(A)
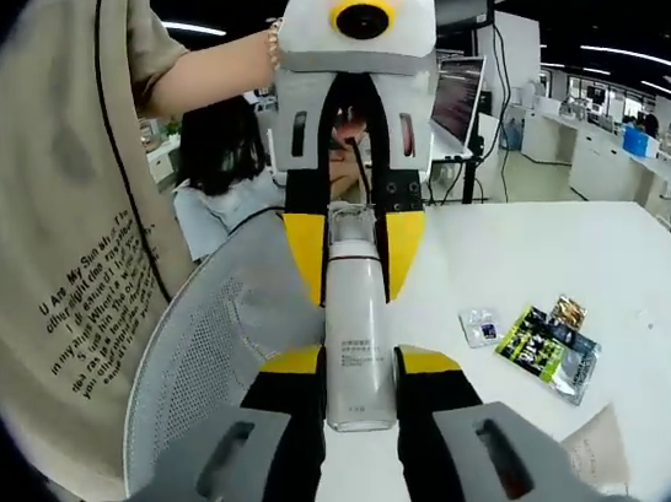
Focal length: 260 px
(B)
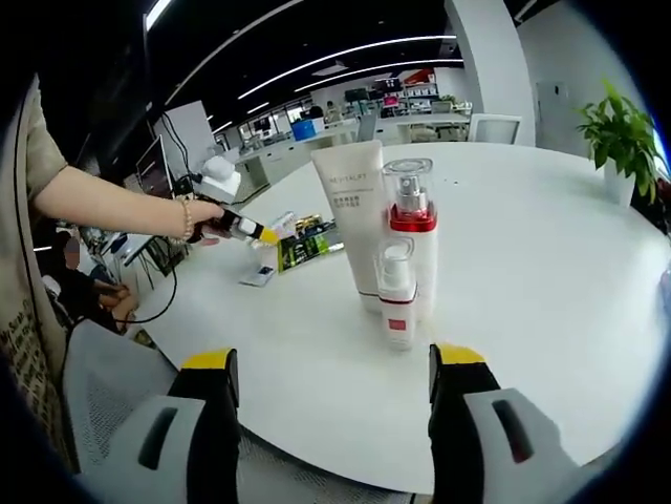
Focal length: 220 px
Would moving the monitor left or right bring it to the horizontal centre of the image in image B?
right
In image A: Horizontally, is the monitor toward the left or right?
right
